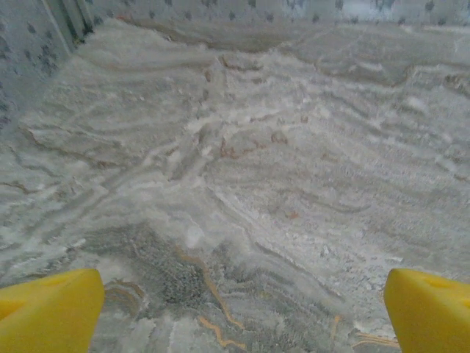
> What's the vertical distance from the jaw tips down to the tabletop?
74 millimeters
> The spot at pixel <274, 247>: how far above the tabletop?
0 millimeters
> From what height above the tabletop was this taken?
168 millimeters
